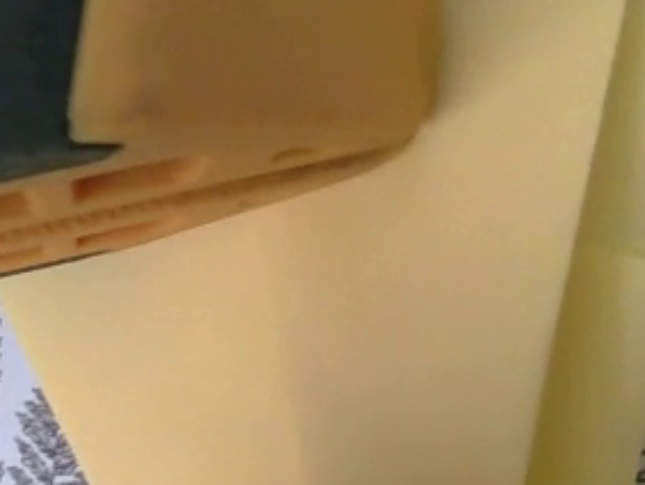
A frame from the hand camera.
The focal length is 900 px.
The creased paper @ (x=460, y=236) — depth (metres)?
0.086 meters
Give the depth of point (x=602, y=133) relative to the camera. Report lengths in metres.
0.081 meters
Let me know whether point (x=522, y=177) is farther from the camera than 0.036 meters.
yes
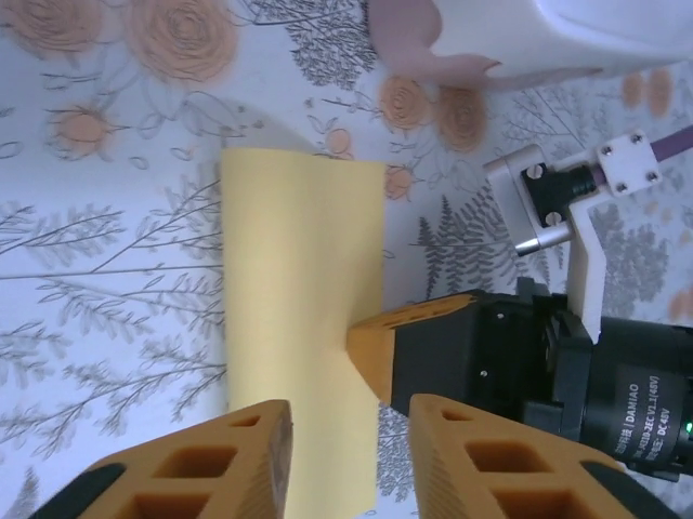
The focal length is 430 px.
Point (x=309, y=169) — depth (metres)?
0.193 meters
Give the depth of the narrow pale-yellow rectangle @ (x=303, y=314) relative to the camera. Report lengths in metres.
0.202 meters
Let me know whether point (x=87, y=374) is farther from the camera than 0.4 meters.
no
